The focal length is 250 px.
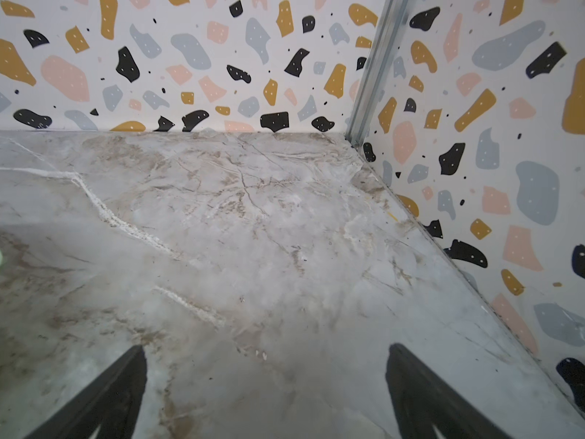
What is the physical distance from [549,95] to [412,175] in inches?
6.61

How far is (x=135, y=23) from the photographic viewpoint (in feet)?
1.057

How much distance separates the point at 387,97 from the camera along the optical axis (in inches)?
17.62

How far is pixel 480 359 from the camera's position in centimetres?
21.3

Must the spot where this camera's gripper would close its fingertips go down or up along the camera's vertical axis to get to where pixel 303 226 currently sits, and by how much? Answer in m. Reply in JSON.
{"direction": "up", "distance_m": 0.042}

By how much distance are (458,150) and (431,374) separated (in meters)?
0.334

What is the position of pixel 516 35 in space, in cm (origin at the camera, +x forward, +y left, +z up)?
(27.7, -22.9, 17.8)

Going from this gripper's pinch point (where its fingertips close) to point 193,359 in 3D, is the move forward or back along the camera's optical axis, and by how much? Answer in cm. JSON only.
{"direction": "forward", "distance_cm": 7.5}

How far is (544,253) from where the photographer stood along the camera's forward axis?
0.881ft

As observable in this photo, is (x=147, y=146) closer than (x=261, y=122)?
Yes

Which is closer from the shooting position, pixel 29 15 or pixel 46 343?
pixel 46 343

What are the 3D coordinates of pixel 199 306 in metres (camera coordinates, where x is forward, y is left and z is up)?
(0.196, 0.077, -0.066)

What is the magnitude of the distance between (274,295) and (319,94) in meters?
0.375

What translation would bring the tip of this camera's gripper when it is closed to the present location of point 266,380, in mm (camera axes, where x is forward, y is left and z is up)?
(75, 8, -54)

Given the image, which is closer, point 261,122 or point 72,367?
point 72,367

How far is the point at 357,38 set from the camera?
1.375 ft

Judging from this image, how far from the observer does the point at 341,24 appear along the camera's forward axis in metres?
0.400

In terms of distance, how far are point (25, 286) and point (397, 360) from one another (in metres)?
0.265

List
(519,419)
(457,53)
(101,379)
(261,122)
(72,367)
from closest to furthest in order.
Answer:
(101,379) → (72,367) → (519,419) → (457,53) → (261,122)

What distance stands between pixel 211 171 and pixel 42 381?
0.249 m

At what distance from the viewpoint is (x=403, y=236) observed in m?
0.298

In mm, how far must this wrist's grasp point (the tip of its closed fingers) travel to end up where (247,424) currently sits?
91

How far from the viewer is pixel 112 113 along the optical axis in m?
0.379

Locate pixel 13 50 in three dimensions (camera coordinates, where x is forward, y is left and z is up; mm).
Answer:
(298, 383, 217)

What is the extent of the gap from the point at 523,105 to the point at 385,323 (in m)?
0.253

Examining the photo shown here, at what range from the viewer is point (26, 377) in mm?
141

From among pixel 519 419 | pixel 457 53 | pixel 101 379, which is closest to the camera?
pixel 101 379
